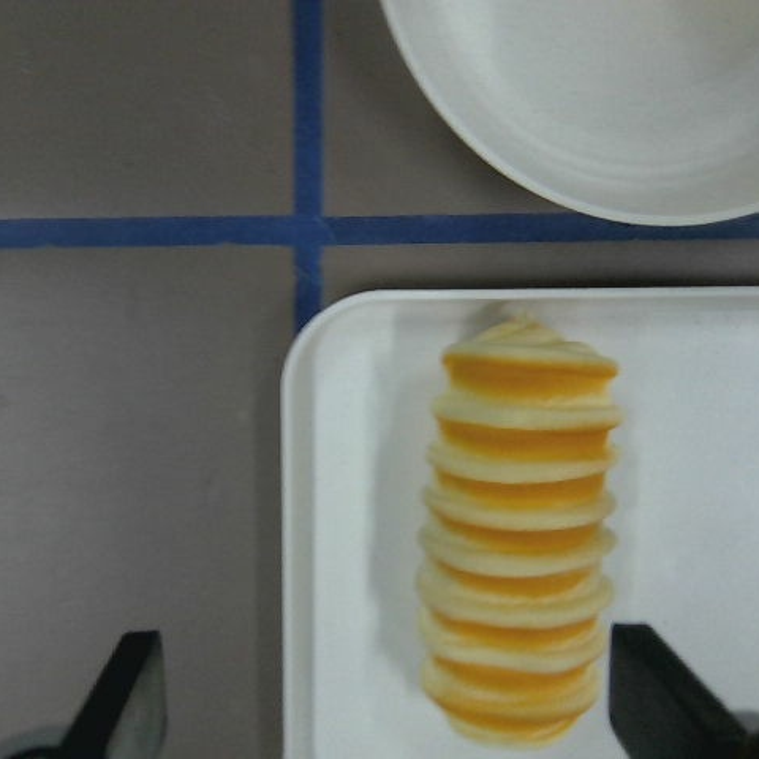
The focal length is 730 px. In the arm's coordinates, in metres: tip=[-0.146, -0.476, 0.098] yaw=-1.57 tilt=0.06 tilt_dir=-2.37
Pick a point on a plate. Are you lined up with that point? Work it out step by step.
Plate: pixel (720, 483)
Spot straight below the gripper: (350, 502)
Error right in the picture ≈ 0.134 m
Error up in the picture ≈ 0.002 m
Picture right, in the arm's axes = (cos(yaw), sin(yaw)) = (cos(-1.57), sin(-1.57)) = (0.001, -1.000)
Picture up, in the arm's axes = (-sin(yaw), cos(yaw)) = (1.000, 0.001)
Move = error right × picture right + error up × picture up = 0.134 × (0.001, -1.000) + 0.002 × (1.000, 0.001) = (0.002, -0.134) m
Target = tip + move = (-0.146, -0.476) + (0.002, -0.134) = (-0.144, -0.610) m
Distance to move = √(0.002² + (-0.134)²) = 0.134 m
Lined up (within 0.02 m)? 0.134 ≥ 0.02, so no
